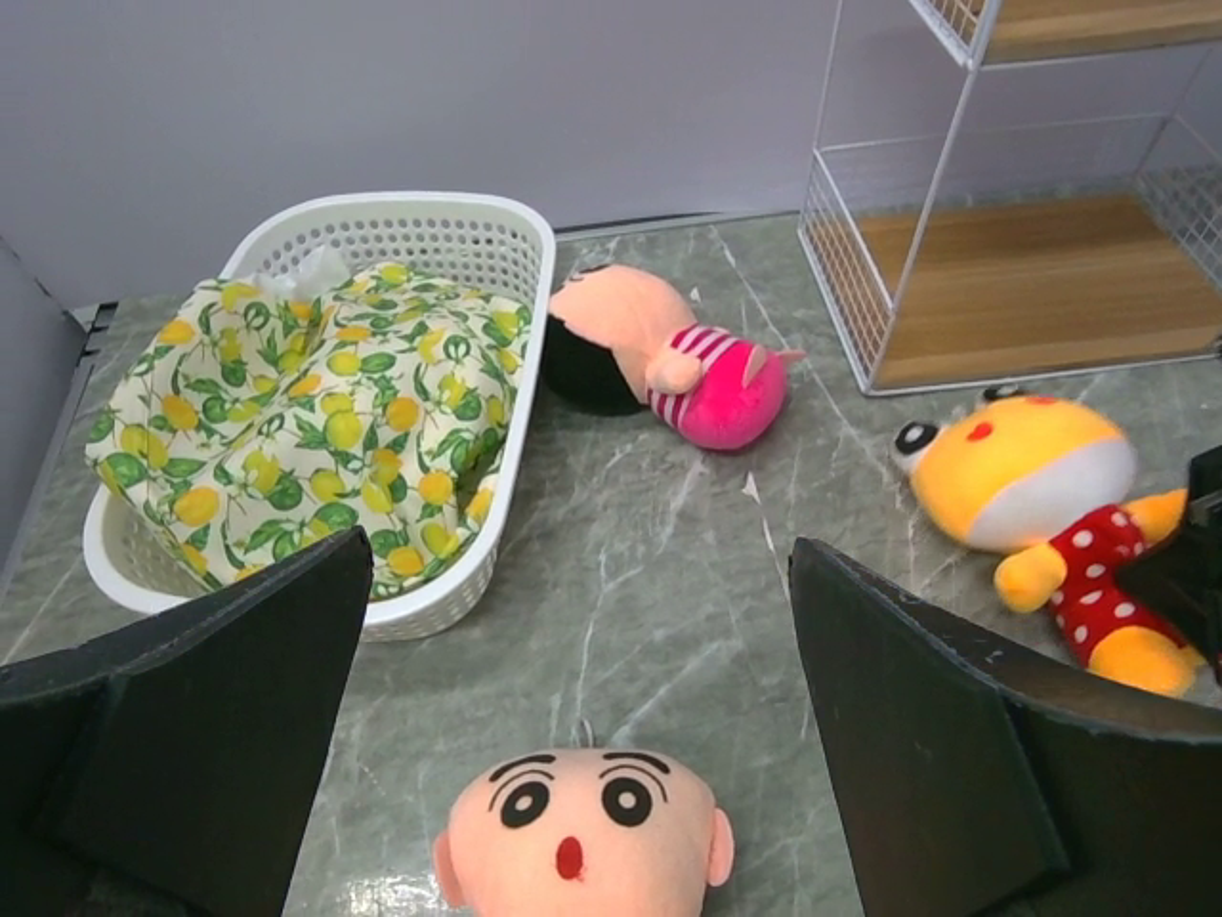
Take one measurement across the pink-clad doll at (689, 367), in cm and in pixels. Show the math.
Real size ≈ 16.4 cm
Edge pixels: (548, 315), (783, 402)
Size in pixels = √((783 − 548)² + (402 − 315)²) = 251 px
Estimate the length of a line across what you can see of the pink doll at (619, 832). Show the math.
Real size ≈ 12.8 cm
Edge pixels: (442, 832), (730, 832)
Size in pixels = 730 − 442 = 288 px
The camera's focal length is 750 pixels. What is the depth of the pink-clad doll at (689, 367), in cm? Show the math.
Depth = focal length × real size ÷ size in pixels = 750 × 16.4 ÷ 251 = 49.0 cm
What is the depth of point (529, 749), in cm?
41.4
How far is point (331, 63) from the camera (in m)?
0.537
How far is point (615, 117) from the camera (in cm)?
60.4
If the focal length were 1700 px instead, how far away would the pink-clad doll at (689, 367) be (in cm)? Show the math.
Depth = focal length × real size ÷ size in pixels = 1700 × 16.4 ÷ 251 = 111.1 cm
